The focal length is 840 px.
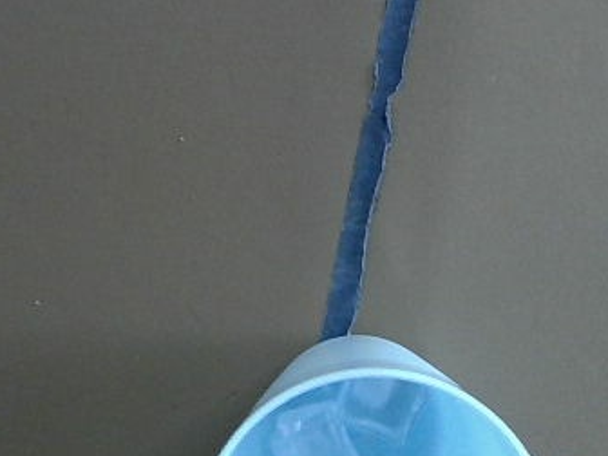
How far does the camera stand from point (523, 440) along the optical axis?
26.6cm

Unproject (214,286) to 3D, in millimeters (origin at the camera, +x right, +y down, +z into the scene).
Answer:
(-28, 18, 264)

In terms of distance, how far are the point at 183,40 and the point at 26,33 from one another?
0.050m

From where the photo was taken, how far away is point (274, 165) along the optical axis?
0.854ft

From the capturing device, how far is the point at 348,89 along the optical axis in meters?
0.258

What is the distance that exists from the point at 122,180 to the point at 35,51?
0.049 m

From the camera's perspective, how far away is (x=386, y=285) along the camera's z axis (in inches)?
10.34

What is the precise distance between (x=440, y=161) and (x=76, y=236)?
116 millimetres

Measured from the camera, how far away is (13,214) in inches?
10.38

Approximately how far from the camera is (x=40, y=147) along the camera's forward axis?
0.262 m

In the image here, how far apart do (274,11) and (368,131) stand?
47 millimetres

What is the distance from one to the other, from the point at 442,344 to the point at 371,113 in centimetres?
7.5

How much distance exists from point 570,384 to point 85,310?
153 mm

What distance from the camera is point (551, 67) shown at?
10.06 inches

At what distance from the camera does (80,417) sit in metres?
0.268

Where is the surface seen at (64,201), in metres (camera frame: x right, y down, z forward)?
(-0.075, -0.008, 0.263)

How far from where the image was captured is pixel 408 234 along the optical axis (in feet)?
0.857

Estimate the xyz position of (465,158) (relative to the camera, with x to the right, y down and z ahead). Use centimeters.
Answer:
(5.0, -2.2, 25.9)
